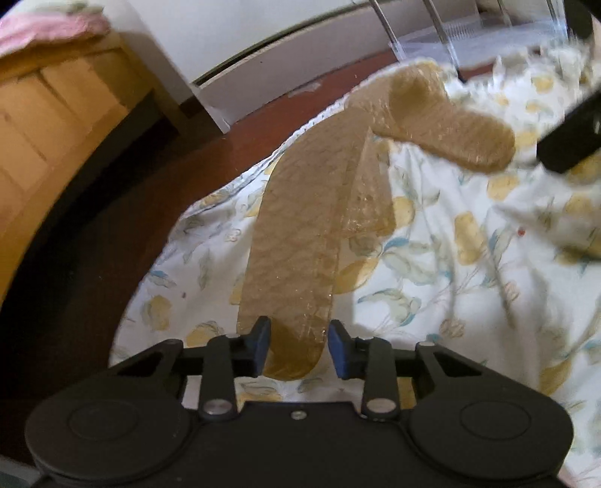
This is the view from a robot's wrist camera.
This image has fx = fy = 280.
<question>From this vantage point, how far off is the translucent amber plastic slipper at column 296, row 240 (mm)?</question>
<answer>176 mm</answer>
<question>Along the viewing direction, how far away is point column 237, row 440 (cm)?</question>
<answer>4.9 cm</answer>
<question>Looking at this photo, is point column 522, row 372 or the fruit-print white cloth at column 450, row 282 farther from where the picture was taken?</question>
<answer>The fruit-print white cloth at column 450, row 282</answer>
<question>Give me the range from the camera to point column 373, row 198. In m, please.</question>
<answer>0.209 m</answer>
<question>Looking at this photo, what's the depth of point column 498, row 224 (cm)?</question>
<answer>14.1 cm</answer>
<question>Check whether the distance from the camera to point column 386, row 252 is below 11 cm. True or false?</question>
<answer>False</answer>
